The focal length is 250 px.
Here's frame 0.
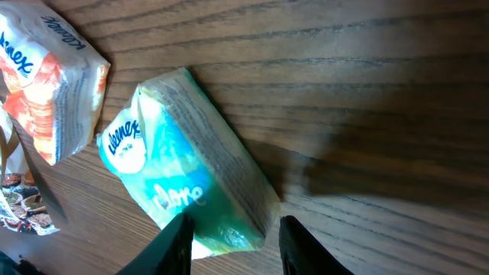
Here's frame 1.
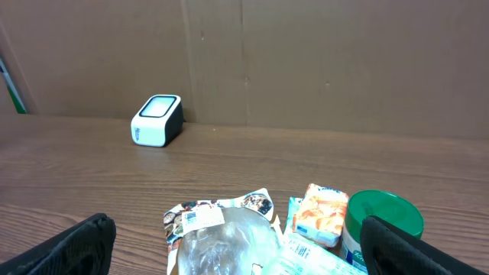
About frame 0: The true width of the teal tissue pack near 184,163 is 5cm.
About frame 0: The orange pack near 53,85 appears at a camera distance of 11cm.
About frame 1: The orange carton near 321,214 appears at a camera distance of 29cm.
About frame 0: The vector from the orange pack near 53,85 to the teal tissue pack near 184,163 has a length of 8cm.
